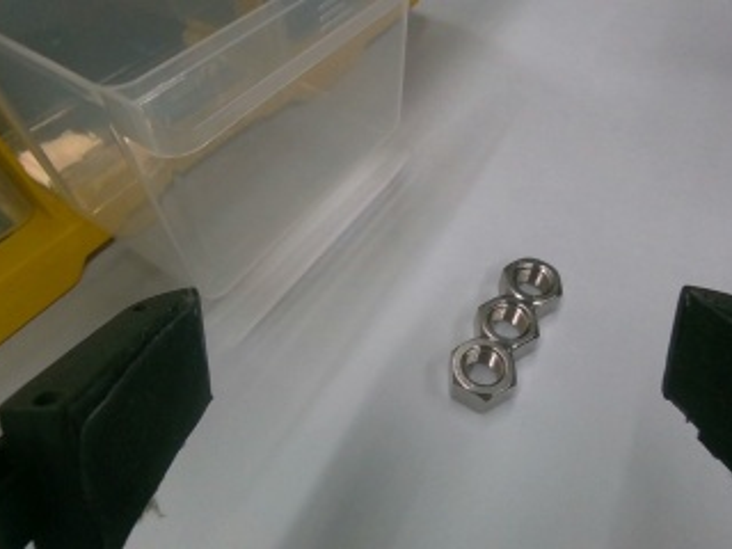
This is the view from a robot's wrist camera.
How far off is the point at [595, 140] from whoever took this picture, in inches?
9.7
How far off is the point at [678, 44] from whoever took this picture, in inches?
11.7
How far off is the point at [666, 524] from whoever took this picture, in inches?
5.7
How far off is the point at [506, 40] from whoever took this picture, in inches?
11.9
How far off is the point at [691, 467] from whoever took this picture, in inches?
6.1
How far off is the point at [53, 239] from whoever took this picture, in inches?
7.2
